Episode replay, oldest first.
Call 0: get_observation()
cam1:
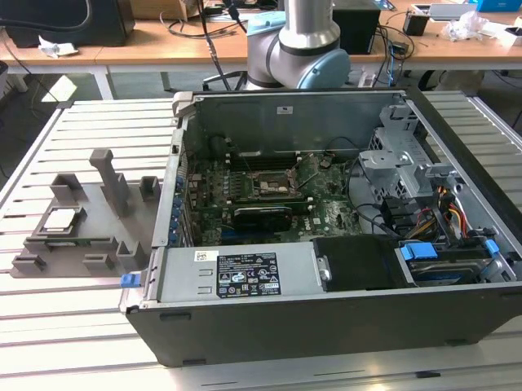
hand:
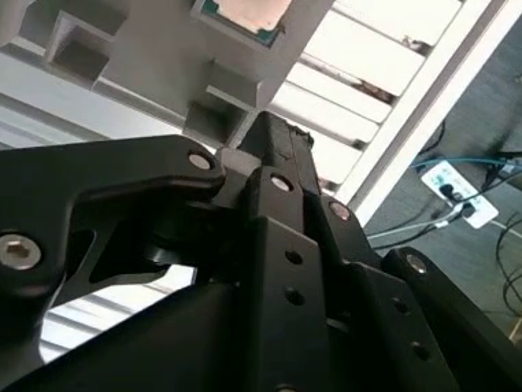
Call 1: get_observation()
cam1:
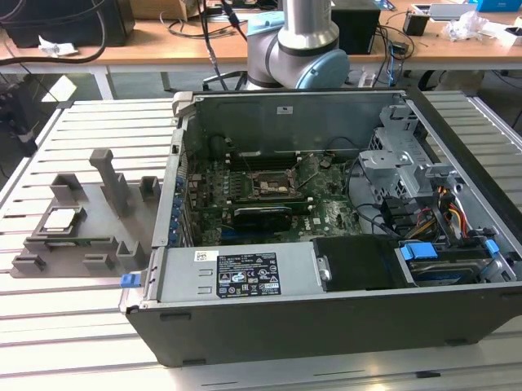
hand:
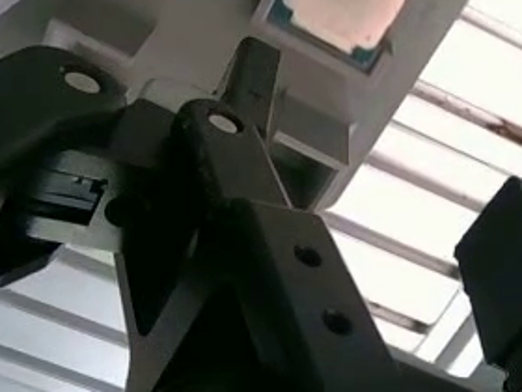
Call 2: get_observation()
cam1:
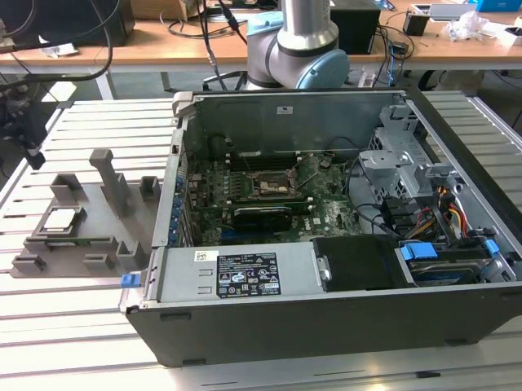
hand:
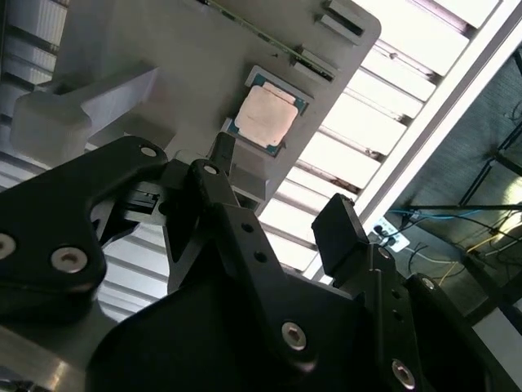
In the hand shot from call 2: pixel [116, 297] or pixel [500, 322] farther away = Pixel [500, 322].
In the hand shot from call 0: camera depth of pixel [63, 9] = 0.30 m.
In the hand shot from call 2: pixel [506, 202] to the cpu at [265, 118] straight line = 1.38 m.
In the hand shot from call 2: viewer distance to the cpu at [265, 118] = 0.27 m.
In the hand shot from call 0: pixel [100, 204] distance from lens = 0.09 m.
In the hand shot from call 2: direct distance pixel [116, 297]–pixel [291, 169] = 0.27 m.
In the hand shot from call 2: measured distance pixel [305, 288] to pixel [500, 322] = 1.82 m.
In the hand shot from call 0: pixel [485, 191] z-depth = 1.34 m.
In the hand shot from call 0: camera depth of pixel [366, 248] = 0.12 m.
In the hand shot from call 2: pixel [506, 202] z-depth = 1.25 m.
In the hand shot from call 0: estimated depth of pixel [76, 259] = 0.10 m.
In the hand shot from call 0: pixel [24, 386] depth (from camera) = 0.06 m.
